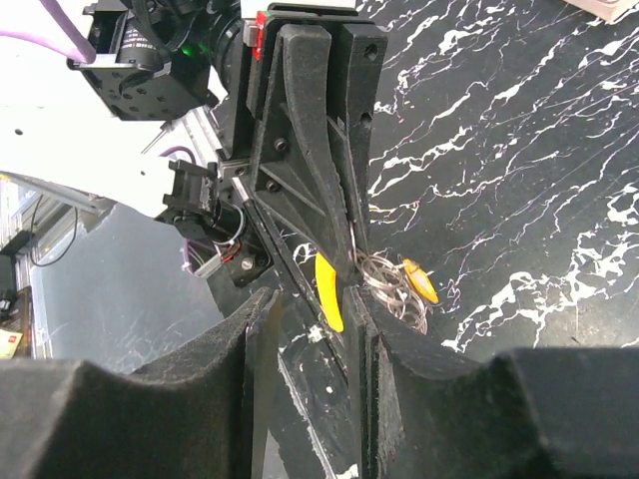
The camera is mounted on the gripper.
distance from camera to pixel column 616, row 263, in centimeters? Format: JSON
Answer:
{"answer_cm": 37.1}
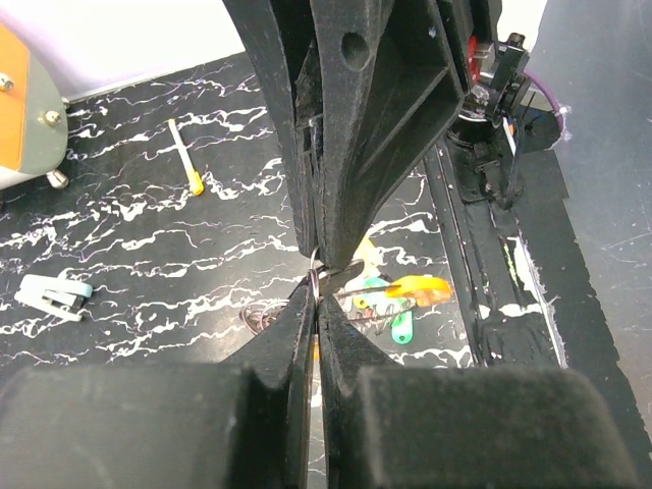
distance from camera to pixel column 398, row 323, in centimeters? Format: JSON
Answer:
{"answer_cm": 44.3}
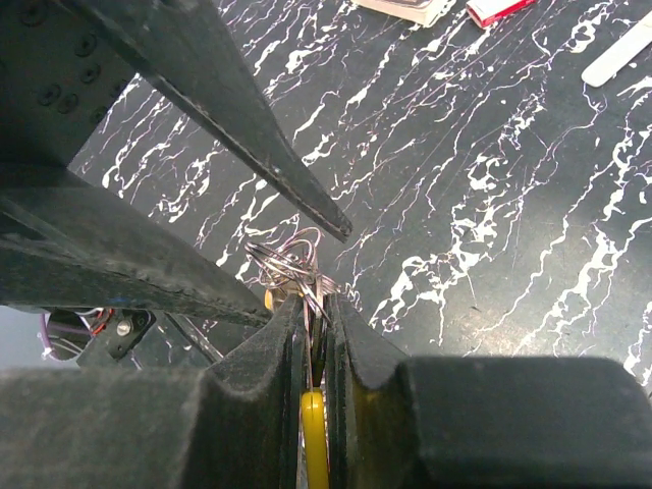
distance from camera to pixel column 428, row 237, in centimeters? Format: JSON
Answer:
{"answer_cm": 41.1}
